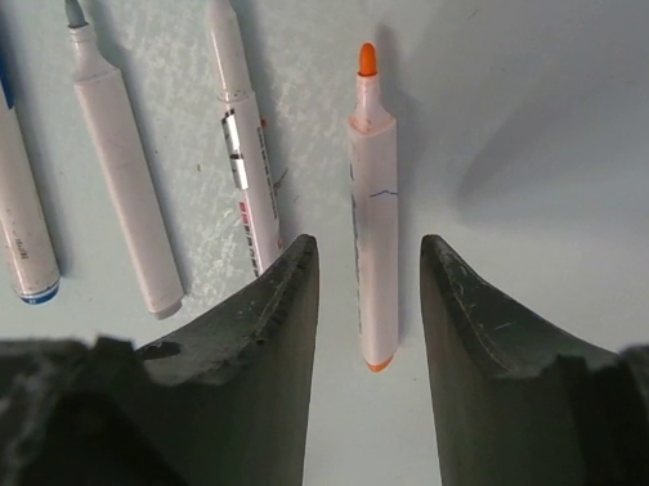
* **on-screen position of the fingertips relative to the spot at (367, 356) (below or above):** above
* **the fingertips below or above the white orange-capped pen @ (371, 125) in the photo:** below
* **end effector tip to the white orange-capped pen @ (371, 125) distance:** 0.034 metres
